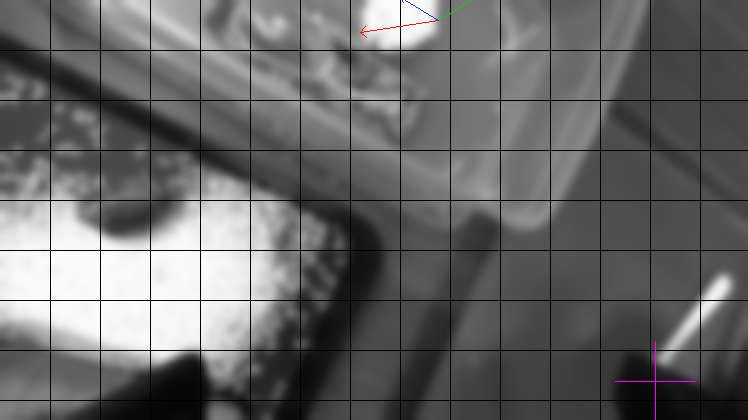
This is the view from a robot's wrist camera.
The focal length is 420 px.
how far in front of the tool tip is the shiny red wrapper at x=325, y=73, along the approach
About 0.21 m.
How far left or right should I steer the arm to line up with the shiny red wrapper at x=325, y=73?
Left: 0.06 m.
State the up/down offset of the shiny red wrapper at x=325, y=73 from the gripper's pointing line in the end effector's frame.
Up: 0.04 m.
